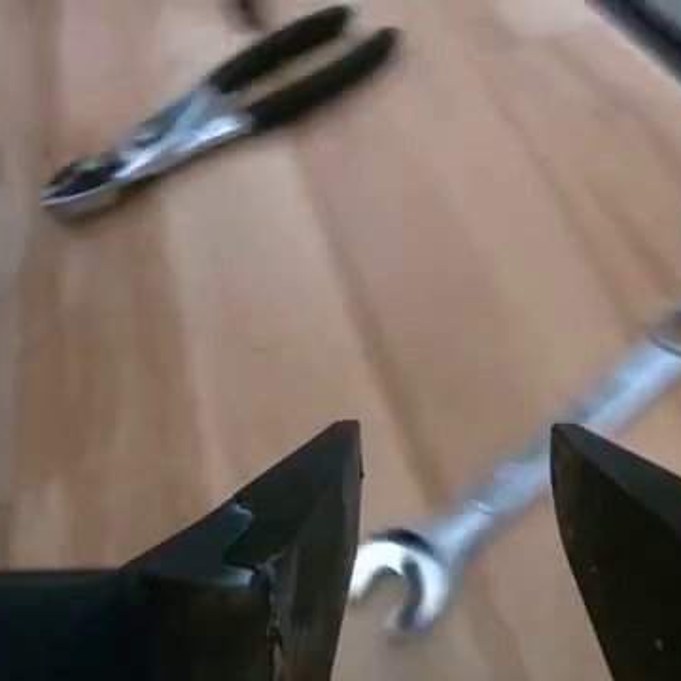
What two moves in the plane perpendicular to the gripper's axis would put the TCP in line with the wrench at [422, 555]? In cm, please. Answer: 0.7 to the left and 3.4 down
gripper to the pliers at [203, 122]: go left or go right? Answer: left
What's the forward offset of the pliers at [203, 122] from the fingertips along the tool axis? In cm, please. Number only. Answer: 14.8
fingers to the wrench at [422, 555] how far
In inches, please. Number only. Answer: 1.5
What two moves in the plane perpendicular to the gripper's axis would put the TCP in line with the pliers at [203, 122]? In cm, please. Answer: 8.8 to the left and 5.6 up
